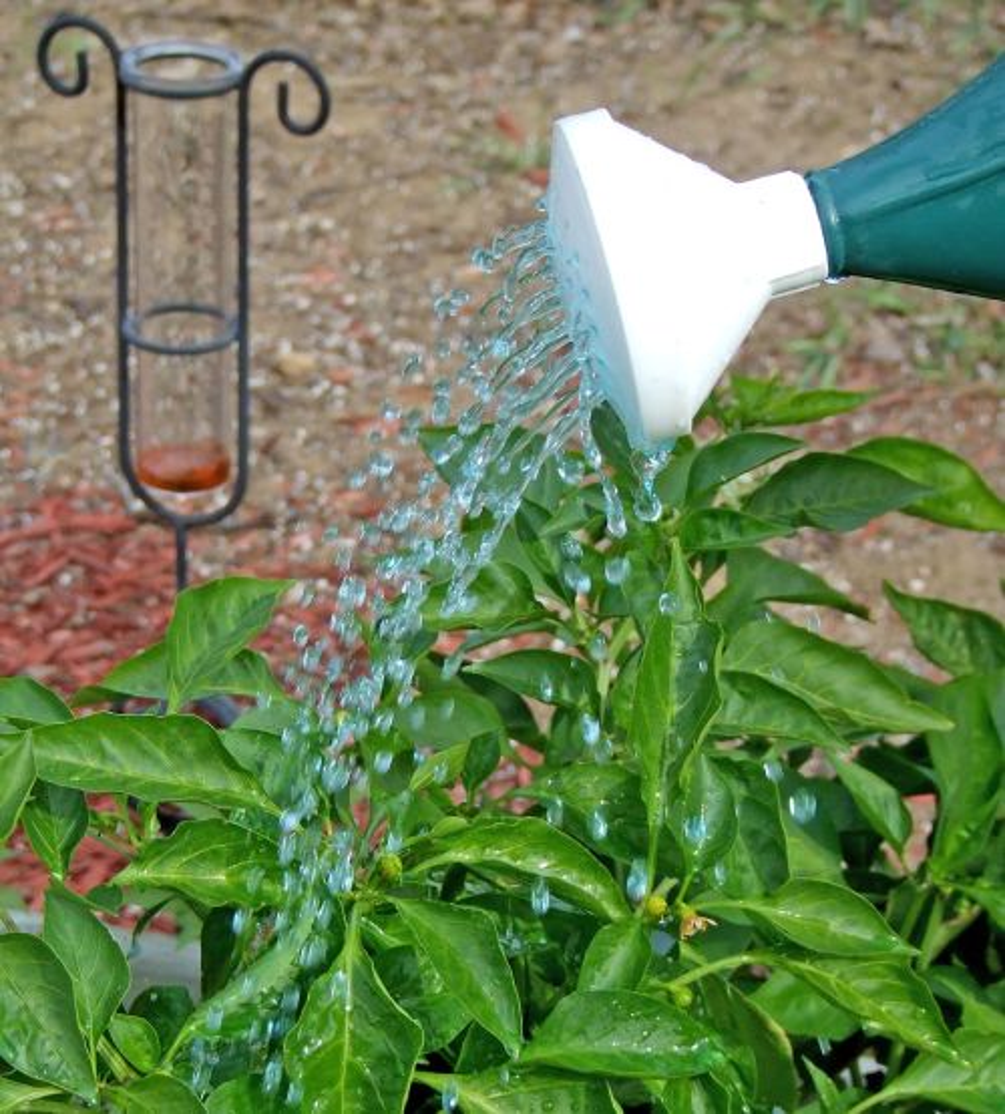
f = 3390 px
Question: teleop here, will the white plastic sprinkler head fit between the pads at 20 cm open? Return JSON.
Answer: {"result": true}

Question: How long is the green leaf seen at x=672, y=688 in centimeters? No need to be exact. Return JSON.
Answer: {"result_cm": 9}

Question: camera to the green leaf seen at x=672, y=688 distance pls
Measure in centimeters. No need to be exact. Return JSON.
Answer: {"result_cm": 104}

